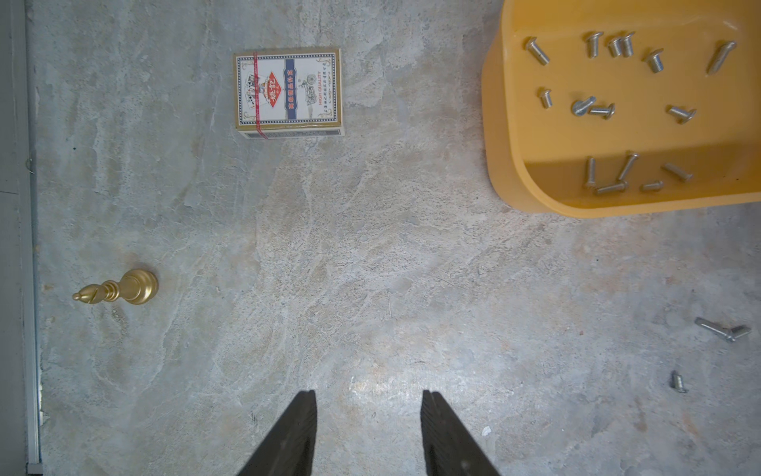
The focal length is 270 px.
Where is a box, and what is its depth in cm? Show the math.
Location: (289, 83)
Edges: (236, 95), (341, 91)
Size in pixels = √((341 − 236)² + (95 − 91)²) = 105 px
Physical size ≈ 8.4 cm
Depth = focal length × physical size / size in pixels = 270 × 8.4 / 105 = 21.6 cm
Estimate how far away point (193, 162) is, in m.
0.234
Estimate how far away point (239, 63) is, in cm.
21.3
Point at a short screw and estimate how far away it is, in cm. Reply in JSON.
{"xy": [532, 47], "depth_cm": 21.8}
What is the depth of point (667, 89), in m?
0.221
